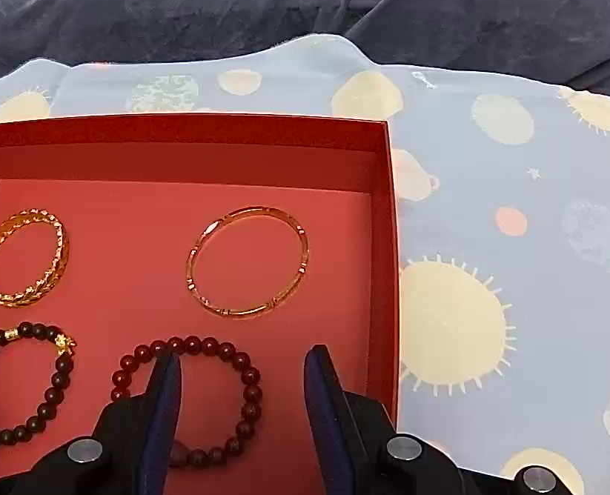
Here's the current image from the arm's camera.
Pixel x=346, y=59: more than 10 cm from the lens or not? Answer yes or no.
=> yes
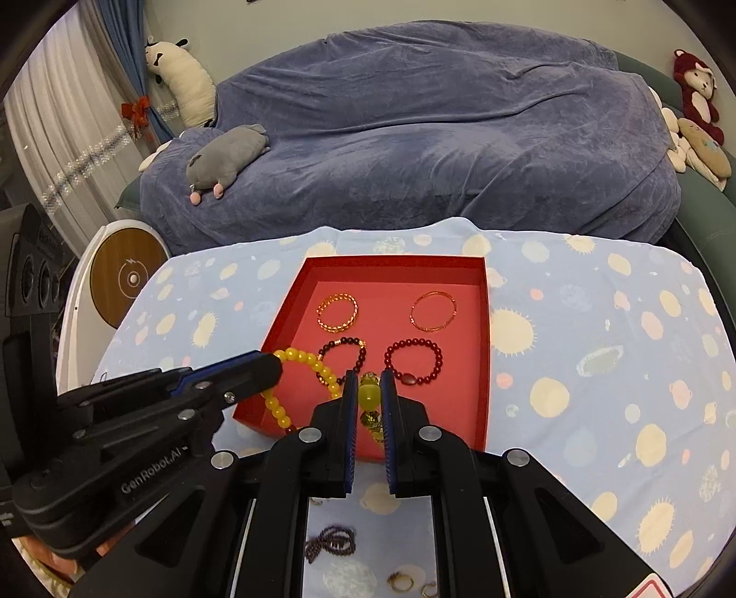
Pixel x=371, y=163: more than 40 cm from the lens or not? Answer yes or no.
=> yes
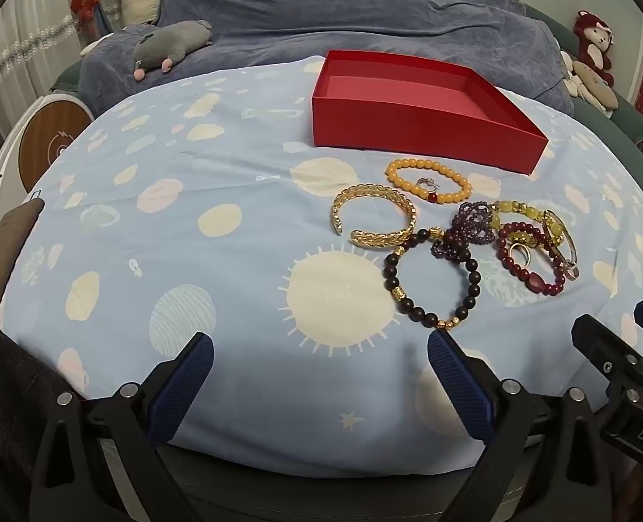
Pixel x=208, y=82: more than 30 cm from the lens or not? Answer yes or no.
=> yes
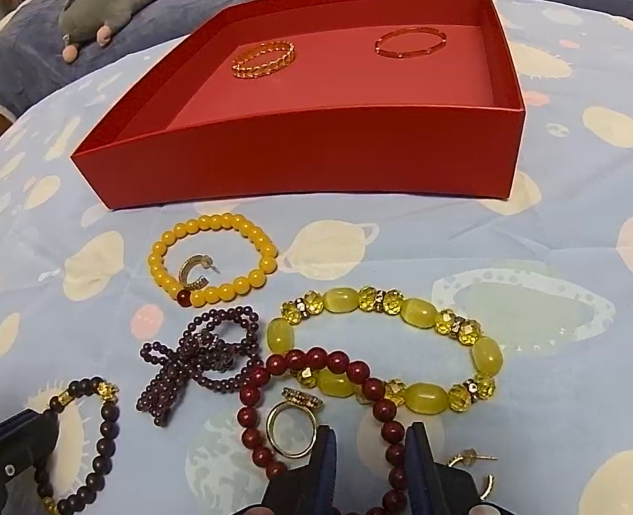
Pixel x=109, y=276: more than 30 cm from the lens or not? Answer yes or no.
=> no
